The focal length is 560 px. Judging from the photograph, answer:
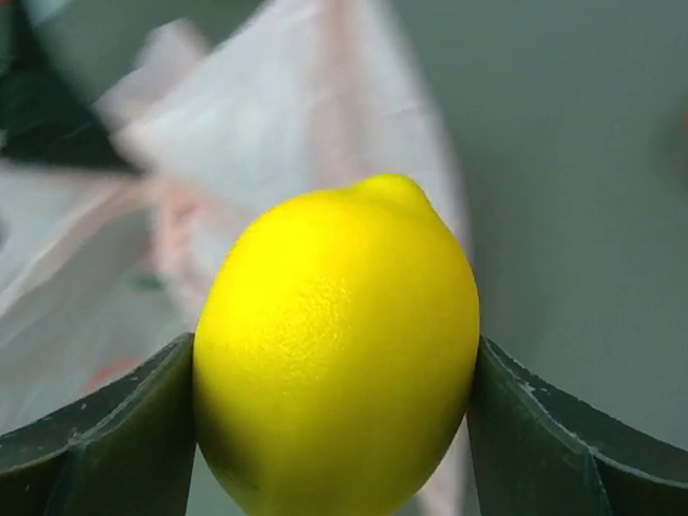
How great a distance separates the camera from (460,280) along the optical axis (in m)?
0.123

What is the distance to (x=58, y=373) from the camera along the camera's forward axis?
446mm

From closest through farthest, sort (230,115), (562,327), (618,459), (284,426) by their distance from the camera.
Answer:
(618,459) < (284,426) < (230,115) < (562,327)

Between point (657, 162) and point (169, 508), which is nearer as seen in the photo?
point (169, 508)

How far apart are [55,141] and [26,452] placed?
294 millimetres

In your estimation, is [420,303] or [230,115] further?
[230,115]

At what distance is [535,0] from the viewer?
1.591 feet

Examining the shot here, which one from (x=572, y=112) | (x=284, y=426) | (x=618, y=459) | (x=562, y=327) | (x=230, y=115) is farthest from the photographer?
(x=572, y=112)

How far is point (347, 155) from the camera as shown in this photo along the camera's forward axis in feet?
0.978

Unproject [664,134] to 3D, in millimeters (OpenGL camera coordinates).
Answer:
(232, 90, -403)

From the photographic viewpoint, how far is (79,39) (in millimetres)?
625

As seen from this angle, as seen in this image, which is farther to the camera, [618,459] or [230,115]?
[230,115]

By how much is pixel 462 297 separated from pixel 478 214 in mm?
302

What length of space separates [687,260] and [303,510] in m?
0.344

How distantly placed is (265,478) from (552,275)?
1.025 ft

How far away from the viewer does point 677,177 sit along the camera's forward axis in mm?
386

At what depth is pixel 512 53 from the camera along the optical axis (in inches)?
18.39

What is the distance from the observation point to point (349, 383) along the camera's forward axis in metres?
0.105

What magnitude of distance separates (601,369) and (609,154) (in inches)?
6.33

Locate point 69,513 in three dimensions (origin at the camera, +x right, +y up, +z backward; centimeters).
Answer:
(-3.4, -3.1, -6.8)

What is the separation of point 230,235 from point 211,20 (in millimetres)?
355

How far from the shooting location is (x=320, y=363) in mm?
105

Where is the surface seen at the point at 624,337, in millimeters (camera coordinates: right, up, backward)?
(177, -50, -350)
